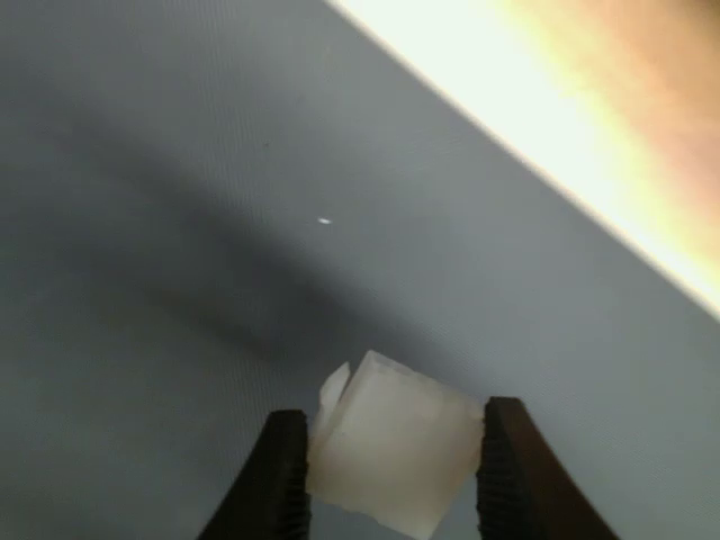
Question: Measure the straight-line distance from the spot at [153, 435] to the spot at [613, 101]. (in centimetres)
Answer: Roughly 14.0 centimetres

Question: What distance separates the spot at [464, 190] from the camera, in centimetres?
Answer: Roughly 16.6 centimetres

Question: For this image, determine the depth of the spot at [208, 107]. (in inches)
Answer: Roughly 6.0 inches

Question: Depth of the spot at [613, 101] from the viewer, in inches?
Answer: Roughly 6.5 inches

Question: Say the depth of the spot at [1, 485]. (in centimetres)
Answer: Roughly 17.5 centimetres

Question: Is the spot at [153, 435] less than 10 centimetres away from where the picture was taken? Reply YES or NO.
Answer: NO

